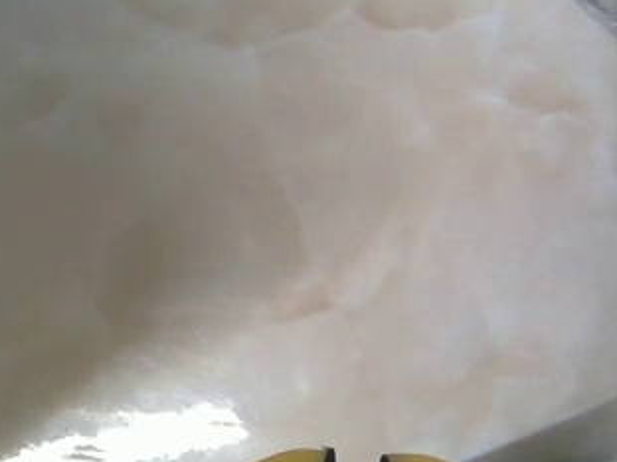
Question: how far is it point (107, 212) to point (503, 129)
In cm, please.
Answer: 7.1 centimeters

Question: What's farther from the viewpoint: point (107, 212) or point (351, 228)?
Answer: Point (351, 228)

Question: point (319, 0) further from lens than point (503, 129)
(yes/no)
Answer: No

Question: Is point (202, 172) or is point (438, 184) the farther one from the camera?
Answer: Point (438, 184)

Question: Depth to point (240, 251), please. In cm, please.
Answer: 10.9 centimeters

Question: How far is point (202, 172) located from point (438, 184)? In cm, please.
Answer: 4.4 centimeters

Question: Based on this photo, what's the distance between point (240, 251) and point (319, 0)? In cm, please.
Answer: 3.6 centimeters

